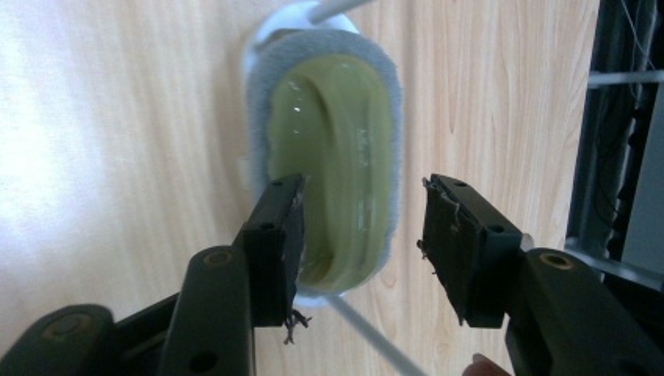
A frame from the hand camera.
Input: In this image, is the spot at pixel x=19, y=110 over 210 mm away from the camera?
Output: no
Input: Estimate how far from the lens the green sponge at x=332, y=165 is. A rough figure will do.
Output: 142 mm
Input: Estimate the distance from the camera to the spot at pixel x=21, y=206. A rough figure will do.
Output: 149 mm
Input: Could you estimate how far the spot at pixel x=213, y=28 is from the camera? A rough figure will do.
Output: 169 mm
